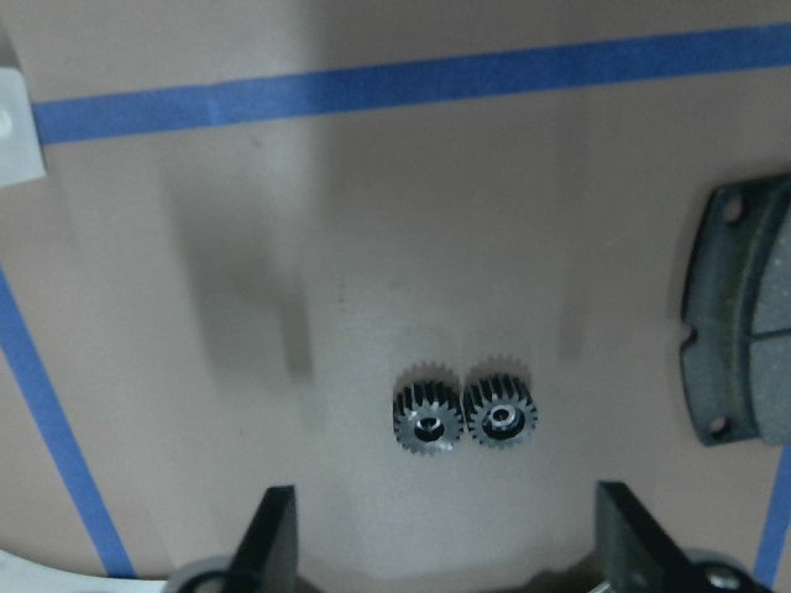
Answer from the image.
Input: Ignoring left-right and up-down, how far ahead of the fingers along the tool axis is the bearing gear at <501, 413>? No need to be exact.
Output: About 2 centimeters.
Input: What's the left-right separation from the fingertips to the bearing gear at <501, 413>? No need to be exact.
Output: Right: 2 centimeters.
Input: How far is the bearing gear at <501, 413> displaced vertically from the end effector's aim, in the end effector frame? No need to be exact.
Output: Up: 2 centimeters.
